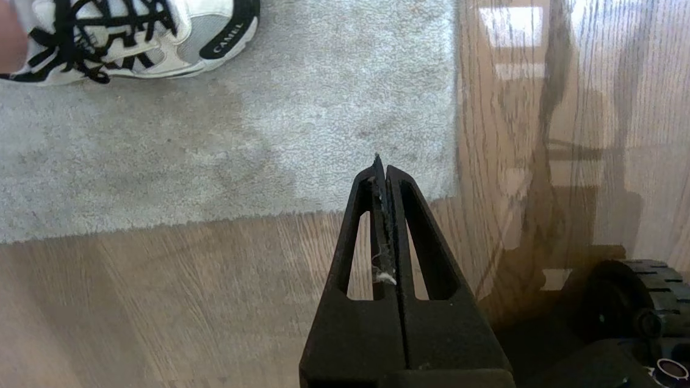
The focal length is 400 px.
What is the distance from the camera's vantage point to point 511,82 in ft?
1.459

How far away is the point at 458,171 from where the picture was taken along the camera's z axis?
48.8 centimetres

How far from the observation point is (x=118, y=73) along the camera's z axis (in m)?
0.388

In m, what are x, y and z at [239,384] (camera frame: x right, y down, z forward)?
(-0.171, 0.309, 0.636)

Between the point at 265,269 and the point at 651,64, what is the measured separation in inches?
20.64

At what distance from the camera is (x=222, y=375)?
0.631m

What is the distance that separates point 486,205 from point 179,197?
39.0 cm

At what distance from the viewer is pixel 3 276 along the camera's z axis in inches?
22.76

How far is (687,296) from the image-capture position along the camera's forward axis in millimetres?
418

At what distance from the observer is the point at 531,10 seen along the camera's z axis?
416 millimetres

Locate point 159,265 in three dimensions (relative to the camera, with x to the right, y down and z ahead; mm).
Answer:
(-260, 100, 553)

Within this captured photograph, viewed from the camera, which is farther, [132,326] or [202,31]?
[132,326]

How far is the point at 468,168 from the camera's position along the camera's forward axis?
19.14 inches

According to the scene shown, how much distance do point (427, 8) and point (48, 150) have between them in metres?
0.475

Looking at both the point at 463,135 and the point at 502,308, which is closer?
the point at 463,135

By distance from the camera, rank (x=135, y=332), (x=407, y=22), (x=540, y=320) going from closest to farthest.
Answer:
(x=407, y=22)
(x=540, y=320)
(x=135, y=332)

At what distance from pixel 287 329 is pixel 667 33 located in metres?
0.594

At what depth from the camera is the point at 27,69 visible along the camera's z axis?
1.111ft

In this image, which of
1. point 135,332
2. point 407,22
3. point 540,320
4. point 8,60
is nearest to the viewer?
point 8,60

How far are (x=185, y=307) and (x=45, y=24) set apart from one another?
0.399 metres

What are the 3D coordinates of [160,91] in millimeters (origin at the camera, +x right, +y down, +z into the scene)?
(-209, -115, 451)

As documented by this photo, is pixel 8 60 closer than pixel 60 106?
Yes

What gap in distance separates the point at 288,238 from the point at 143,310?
258 millimetres
